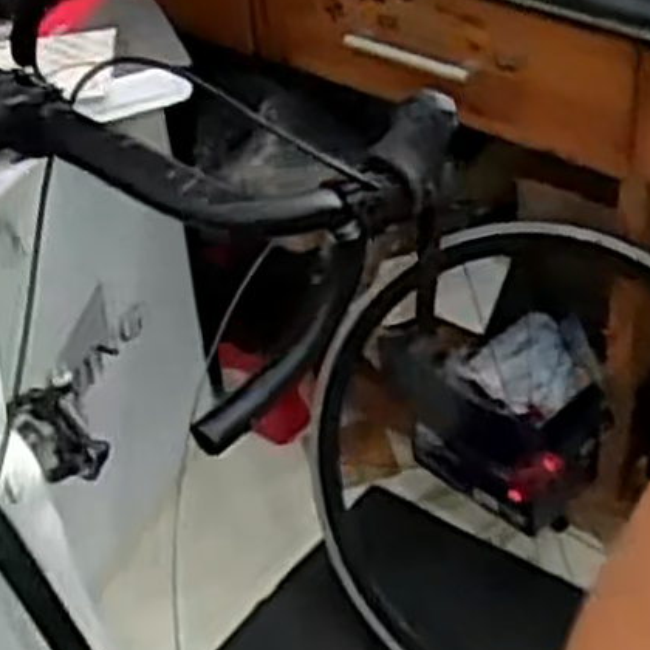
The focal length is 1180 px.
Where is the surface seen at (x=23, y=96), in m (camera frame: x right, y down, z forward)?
(-0.189, -0.145, 0.752)

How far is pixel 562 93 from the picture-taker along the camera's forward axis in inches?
50.15

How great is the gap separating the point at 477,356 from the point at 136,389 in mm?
489

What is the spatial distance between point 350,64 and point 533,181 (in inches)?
12.40

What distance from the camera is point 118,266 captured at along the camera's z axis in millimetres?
1582

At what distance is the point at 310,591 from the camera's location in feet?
5.34

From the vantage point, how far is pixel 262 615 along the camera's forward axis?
1.61 m

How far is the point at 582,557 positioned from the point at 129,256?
749mm

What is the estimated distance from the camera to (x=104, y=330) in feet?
5.41

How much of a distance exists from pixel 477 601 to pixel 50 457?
87.2cm

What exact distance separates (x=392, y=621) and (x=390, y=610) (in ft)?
0.05

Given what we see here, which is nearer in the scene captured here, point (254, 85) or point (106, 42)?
point (106, 42)

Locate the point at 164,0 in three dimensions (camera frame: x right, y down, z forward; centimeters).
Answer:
(-23.0, -46.5, 168.0)

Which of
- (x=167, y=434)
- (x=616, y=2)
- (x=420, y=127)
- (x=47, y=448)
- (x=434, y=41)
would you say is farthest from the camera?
(x=167, y=434)

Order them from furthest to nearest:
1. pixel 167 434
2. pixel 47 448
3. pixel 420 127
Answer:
pixel 167 434, pixel 47 448, pixel 420 127

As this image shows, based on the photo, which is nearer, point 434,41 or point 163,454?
point 434,41

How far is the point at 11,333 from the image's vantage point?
4.566 ft

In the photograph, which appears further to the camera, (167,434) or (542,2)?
(167,434)

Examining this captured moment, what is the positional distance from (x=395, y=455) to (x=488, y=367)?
364mm

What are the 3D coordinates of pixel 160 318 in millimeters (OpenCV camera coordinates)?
(-228, -12, 1677)

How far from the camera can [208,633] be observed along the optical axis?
1.88m

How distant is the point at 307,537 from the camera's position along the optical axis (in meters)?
1.92

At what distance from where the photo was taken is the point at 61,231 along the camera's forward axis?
1.51 metres
